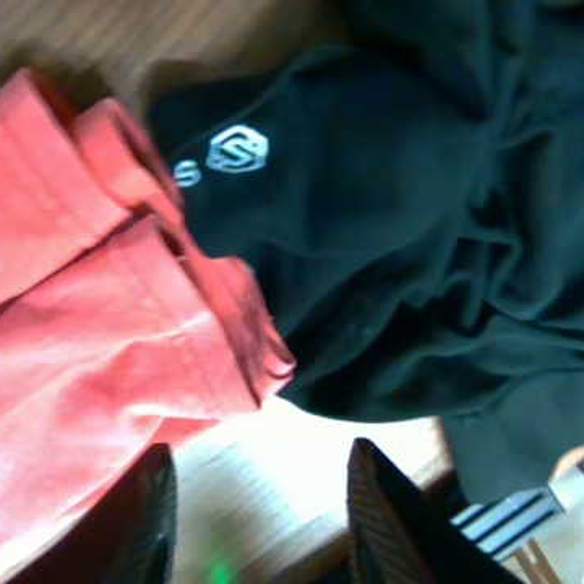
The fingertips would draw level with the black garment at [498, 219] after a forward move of 12.5 cm.
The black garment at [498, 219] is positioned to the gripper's right.
